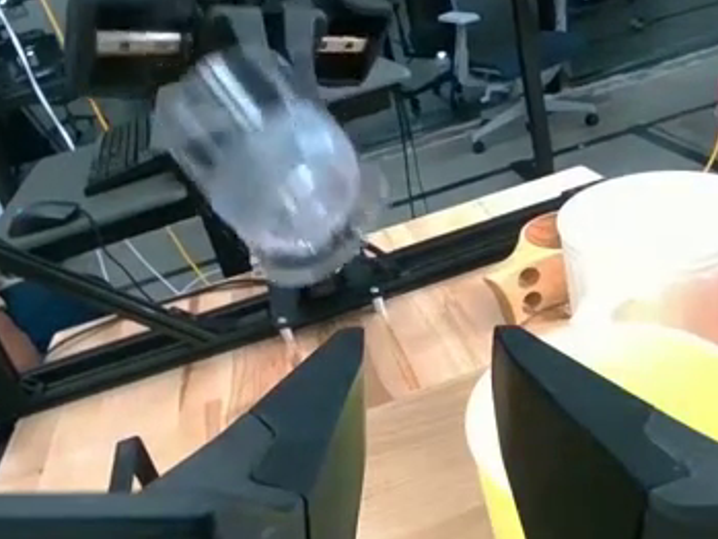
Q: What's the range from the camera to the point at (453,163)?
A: 3.457 m
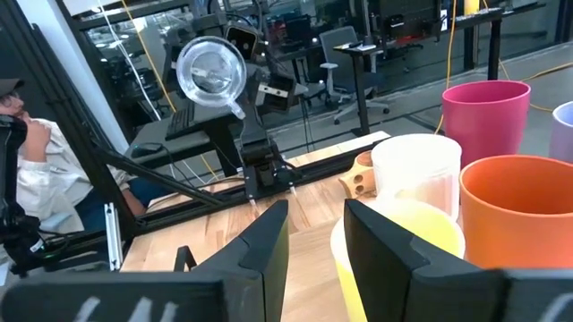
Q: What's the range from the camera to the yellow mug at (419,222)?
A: 0.217 m
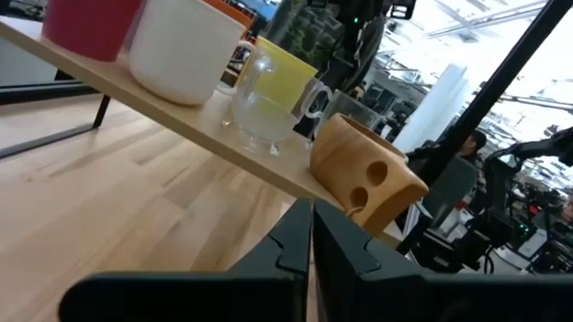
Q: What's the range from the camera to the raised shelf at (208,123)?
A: 0.284 m
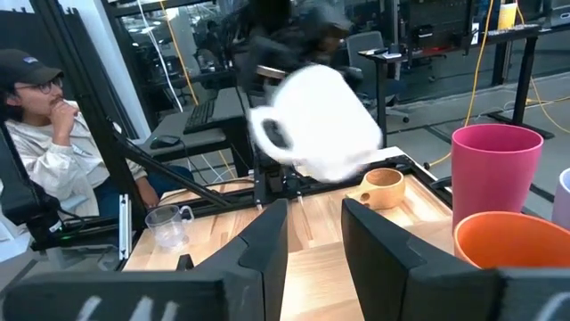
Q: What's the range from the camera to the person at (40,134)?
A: 1.108 m
